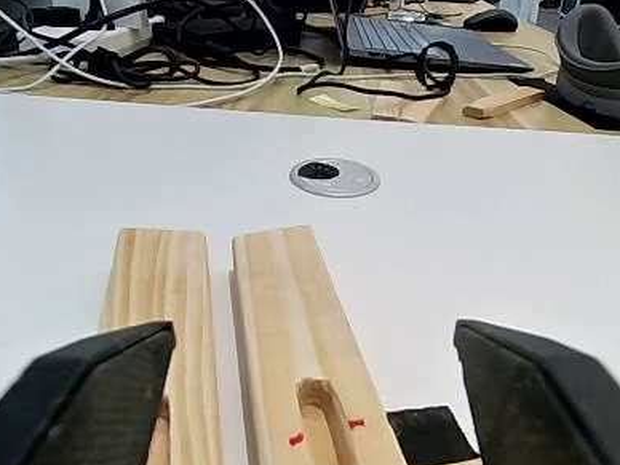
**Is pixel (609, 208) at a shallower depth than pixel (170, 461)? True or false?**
False.

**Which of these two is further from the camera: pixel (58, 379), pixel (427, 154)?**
pixel (427, 154)

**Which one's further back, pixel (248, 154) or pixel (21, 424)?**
pixel (248, 154)

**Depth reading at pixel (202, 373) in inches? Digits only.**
5.7

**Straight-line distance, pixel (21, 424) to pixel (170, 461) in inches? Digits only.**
2.7

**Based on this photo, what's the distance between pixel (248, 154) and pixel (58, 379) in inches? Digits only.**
11.4

